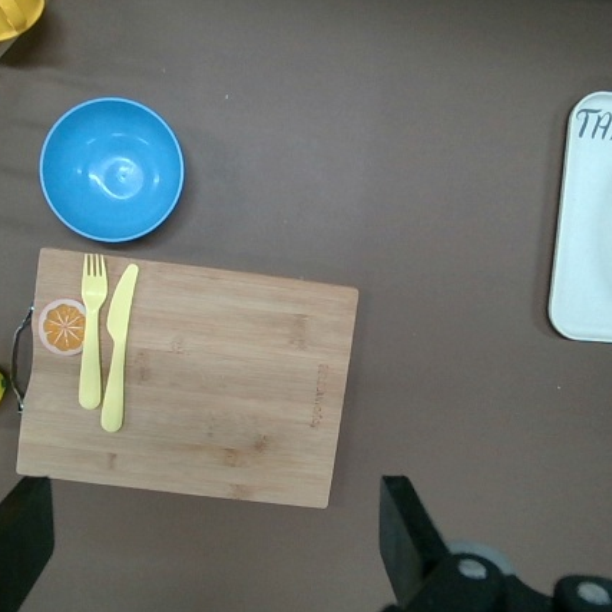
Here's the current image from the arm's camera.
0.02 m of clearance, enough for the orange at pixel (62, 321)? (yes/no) No
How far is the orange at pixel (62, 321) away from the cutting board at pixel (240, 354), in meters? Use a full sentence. The segment joining the orange at pixel (62, 321) and the cutting board at pixel (240, 354) has a length of 0.184 m.
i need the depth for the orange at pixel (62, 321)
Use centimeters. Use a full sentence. From the viewpoint of this photo, the orange at pixel (62, 321) is 56.5 cm away.
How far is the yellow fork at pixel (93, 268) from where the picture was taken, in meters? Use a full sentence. The distance from the camera to the yellow fork at pixel (93, 268) is 0.561 m.
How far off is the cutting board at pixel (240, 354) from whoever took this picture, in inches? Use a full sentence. The distance from the camera to the cutting board at pixel (240, 354) is 22.7 in.
